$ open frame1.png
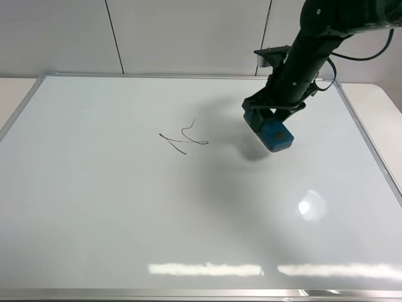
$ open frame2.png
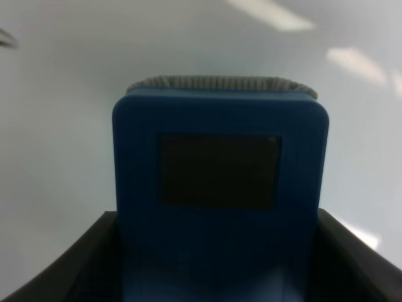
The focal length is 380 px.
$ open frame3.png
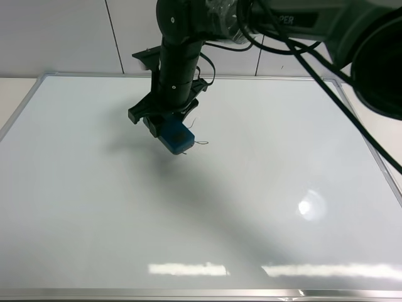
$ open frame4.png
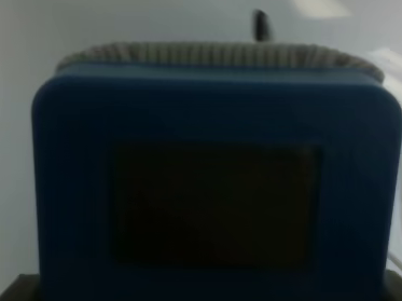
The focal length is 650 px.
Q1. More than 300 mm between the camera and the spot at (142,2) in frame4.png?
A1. No.

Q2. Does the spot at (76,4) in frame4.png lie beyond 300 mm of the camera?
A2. No.

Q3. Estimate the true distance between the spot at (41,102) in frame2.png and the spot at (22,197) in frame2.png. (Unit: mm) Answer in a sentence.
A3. The spot at (22,197) in frame2.png lies at a distance from the spot at (41,102) in frame2.png of about 57 mm.

